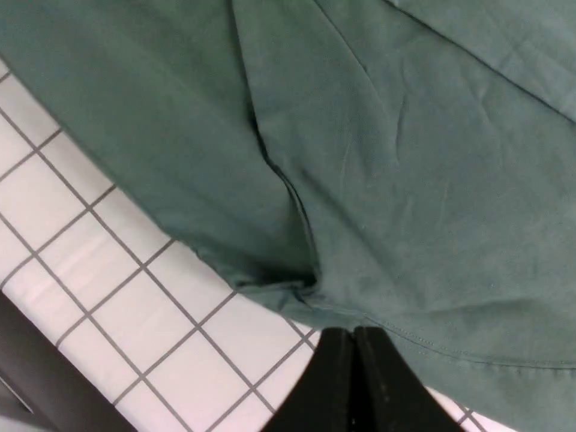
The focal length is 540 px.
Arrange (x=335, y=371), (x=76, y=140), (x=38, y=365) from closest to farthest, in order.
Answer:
(x=335, y=371)
(x=76, y=140)
(x=38, y=365)

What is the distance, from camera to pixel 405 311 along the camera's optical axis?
1.031 feet

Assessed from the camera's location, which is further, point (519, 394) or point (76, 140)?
point (76, 140)

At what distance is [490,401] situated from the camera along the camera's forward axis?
0.30 m

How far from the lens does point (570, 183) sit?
32.1cm

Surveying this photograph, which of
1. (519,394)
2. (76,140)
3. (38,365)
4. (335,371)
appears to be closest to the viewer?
(335,371)

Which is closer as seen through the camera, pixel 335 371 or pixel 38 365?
pixel 335 371

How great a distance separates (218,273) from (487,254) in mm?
161

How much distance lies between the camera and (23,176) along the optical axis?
34.1 cm

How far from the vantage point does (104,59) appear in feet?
1.14

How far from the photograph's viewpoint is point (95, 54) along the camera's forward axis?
0.35 m

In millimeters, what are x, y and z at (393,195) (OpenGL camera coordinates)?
(64, 13, -325)

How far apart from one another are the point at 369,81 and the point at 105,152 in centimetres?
16.5

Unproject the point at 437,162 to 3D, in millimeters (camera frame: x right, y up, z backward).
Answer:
(91, 32, -326)

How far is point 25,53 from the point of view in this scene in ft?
1.15

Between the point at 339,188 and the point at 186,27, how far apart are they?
13.8 centimetres

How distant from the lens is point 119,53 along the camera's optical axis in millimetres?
347

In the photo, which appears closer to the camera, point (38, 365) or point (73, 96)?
point (73, 96)

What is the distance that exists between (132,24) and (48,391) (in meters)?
0.37

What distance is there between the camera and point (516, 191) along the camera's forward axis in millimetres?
322

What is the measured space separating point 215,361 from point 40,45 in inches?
8.65

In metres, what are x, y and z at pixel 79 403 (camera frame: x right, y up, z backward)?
(-0.199, -0.180, -0.541)

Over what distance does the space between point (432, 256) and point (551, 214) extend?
77mm
